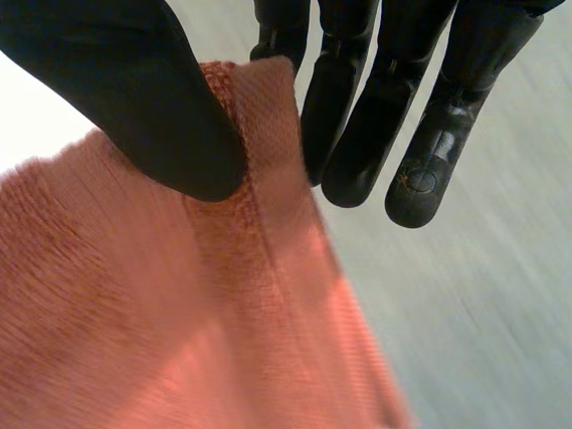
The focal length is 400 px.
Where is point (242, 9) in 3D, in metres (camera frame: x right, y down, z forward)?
(-0.063, -0.301, 0.579)

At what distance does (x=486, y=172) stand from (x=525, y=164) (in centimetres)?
4.9

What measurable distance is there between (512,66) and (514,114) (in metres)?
0.06

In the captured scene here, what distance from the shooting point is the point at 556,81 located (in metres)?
0.50

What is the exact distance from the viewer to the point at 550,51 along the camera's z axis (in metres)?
0.49

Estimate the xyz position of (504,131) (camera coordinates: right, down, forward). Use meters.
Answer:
(0.291, -0.111, 0.523)

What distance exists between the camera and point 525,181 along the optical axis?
528 millimetres

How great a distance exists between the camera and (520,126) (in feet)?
1.70

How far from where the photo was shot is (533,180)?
20.66 inches

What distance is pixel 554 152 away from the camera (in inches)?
20.20

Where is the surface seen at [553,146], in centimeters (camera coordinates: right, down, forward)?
(35.0, -9.0, 51.2)

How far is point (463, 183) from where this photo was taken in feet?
1.80

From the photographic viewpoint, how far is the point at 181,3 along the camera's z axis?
600mm

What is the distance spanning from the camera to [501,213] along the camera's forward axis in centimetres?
54.2
